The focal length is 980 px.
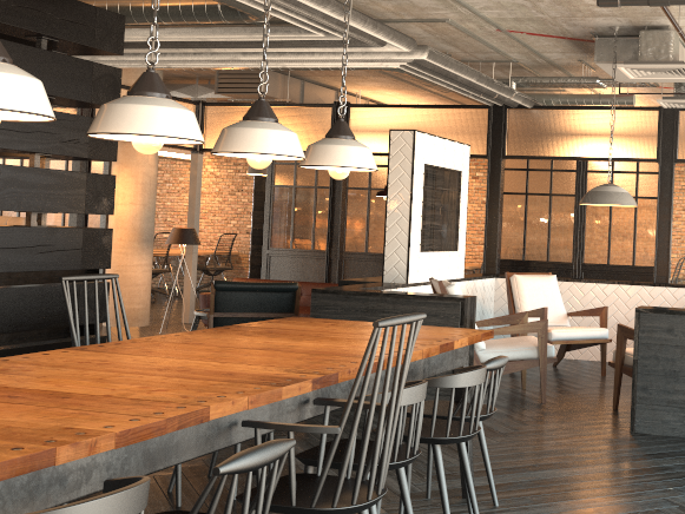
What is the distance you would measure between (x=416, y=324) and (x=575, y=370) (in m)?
6.28

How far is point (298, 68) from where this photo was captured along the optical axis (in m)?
9.62

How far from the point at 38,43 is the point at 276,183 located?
6.58m

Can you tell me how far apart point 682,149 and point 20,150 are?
648 centimetres

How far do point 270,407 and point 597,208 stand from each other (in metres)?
9.01

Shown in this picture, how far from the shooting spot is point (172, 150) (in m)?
17.6

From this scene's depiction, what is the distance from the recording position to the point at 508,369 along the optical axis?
738 centimetres

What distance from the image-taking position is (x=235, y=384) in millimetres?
3250

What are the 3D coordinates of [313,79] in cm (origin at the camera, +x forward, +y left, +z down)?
(1271, 34, -224)

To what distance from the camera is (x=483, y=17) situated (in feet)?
26.8

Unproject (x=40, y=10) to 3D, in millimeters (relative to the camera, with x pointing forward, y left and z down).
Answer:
(6918, 1895, -1612)

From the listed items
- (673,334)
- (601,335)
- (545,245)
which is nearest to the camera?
(673,334)

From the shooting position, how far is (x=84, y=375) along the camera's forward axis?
135 inches

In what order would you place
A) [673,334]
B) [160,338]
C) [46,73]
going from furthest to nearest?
[46,73] > [673,334] > [160,338]

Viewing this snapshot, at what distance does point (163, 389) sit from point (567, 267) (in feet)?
30.1

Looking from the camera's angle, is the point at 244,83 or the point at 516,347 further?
the point at 244,83

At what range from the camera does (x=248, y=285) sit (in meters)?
8.61

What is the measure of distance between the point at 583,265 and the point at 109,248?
6.03 metres

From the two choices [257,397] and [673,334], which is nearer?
[257,397]

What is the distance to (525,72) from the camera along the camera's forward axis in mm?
10859

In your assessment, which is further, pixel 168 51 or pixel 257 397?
pixel 168 51

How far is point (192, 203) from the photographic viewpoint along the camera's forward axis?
12.9 meters

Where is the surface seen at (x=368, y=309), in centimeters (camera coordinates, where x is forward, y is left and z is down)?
(715, -20, 37)
